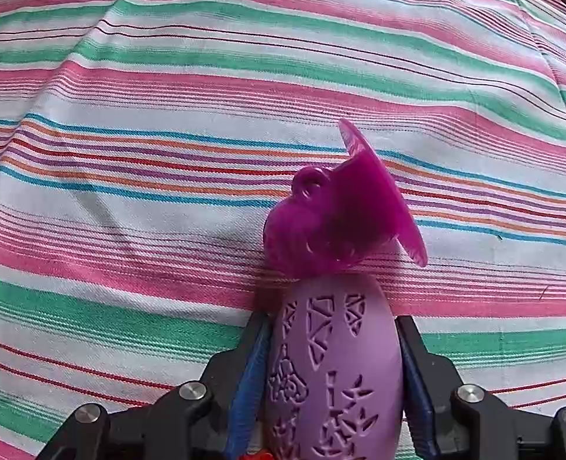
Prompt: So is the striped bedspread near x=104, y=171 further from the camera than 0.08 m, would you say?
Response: yes

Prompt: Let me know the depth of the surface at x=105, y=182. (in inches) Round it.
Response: 5

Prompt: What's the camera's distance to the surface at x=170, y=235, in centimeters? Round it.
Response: 13

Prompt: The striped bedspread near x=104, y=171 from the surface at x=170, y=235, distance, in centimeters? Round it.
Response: 4

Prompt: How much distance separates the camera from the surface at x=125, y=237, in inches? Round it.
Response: 5

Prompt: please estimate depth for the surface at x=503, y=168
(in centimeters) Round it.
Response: 16

